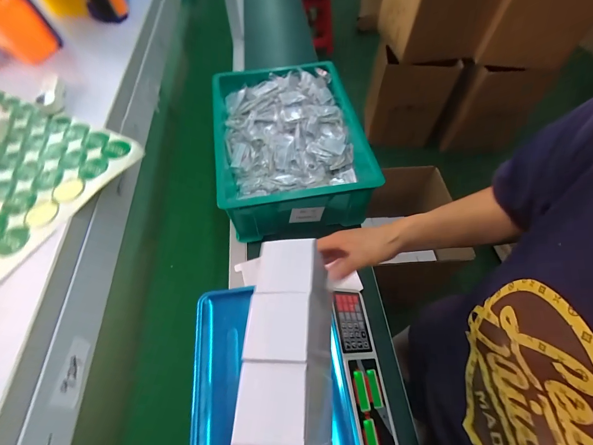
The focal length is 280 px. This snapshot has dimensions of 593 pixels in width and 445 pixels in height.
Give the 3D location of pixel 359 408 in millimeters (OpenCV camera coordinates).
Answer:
(105, 309, 464)

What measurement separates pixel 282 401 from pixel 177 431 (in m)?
0.61

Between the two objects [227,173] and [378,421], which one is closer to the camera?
[378,421]

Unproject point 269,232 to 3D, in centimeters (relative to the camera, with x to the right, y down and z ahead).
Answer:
(-6.9, 2.5, 70.7)

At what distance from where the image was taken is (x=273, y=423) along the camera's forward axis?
0.26 metres

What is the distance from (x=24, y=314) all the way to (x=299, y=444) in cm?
23.0

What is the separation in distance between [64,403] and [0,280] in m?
0.08

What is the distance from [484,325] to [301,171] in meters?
0.52

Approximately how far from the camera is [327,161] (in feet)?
2.35

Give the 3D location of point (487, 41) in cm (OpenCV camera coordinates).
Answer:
(97.7, -92.4, 142.3)

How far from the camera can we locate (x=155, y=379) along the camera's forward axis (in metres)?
0.74

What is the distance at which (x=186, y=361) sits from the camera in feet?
2.60

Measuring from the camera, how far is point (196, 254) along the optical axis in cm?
84.4

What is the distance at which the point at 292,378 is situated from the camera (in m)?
0.28

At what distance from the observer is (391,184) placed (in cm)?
114.7

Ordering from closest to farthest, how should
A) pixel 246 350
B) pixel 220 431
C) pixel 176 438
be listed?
pixel 246 350 → pixel 220 431 → pixel 176 438

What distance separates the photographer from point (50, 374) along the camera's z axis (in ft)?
0.54

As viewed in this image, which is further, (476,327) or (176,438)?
(176,438)

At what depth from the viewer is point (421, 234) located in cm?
36.9

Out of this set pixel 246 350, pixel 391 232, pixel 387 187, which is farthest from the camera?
pixel 387 187

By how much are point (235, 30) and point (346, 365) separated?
4.949ft

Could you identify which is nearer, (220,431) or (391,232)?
(391,232)

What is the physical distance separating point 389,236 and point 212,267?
641mm
